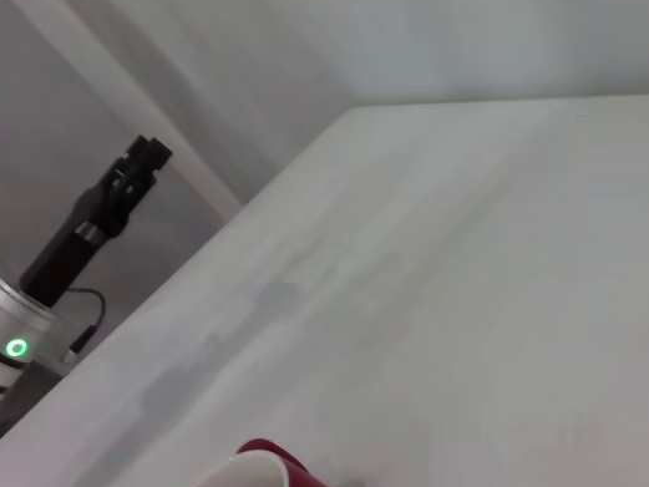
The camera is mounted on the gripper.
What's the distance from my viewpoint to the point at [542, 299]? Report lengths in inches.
The camera is 16.8 inches from the point at [542, 299].

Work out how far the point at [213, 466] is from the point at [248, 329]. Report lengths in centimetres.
The distance is about 14.6 centimetres.

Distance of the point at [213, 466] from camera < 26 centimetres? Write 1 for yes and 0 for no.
0

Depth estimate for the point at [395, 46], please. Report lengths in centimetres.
Looks like 72.4 centimetres.

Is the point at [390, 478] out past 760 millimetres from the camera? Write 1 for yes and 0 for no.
0

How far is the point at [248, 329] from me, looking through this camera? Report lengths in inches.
Maybe 25.2 inches.

